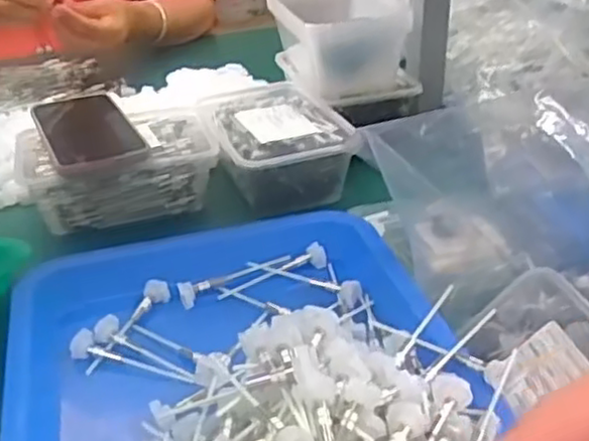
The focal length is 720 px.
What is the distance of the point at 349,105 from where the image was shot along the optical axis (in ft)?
2.446

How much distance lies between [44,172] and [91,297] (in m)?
0.144

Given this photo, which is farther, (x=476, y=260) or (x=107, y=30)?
(x=107, y=30)

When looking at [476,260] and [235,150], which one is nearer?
[476,260]

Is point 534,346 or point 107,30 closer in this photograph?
point 534,346

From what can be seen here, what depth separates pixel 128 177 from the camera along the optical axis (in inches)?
23.99

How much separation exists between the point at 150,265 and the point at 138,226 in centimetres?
12.6

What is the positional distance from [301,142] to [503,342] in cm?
26.9

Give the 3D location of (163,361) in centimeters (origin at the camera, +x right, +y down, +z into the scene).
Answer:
(-8.4, 9.2, 46.7)

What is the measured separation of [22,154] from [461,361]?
41.9 centimetres

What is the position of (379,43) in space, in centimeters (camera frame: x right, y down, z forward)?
(8.2, -17.0, 69.0)

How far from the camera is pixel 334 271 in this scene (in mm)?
543

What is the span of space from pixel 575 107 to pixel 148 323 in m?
0.415

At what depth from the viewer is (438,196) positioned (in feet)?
1.981

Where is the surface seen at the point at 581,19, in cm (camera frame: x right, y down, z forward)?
(28.4, -19.9, 71.1)

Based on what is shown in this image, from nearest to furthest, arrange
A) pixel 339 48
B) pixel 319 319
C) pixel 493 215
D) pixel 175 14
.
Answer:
pixel 319 319 < pixel 493 215 < pixel 339 48 < pixel 175 14

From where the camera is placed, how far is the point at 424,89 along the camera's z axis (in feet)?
2.445

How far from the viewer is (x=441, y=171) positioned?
0.613 m

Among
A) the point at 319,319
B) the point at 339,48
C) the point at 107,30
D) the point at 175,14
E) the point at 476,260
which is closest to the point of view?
the point at 319,319

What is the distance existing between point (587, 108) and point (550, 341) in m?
0.310

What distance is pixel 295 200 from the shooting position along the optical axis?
0.651 m

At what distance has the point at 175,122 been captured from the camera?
68.2 cm

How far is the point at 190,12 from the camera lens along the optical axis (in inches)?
42.14
